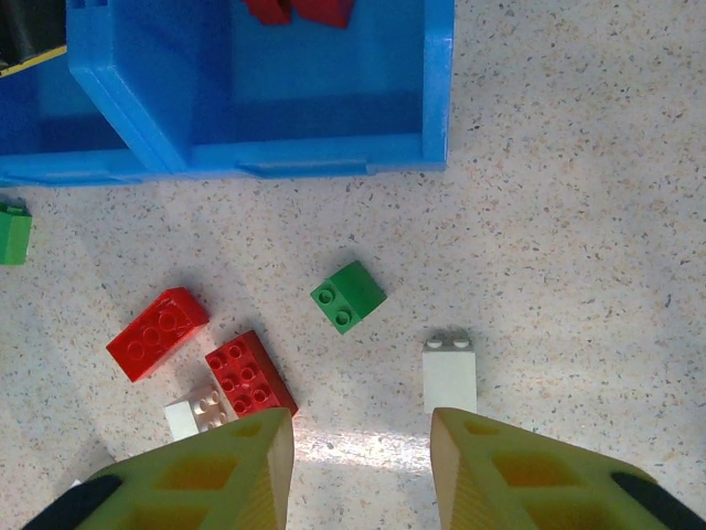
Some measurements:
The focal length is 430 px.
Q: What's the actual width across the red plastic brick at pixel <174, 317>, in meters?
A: Roughly 0.034 m.
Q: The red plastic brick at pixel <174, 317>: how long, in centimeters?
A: That's around 6.8 cm.
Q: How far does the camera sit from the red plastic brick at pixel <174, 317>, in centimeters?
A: Around 28.3 cm.
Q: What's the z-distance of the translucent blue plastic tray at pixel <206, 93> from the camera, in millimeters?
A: Roughly 248 mm.
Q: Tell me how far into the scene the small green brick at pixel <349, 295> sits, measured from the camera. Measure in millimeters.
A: That's 256 mm.
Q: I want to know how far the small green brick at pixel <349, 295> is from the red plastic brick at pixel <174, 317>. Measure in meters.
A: Looks like 0.119 m.
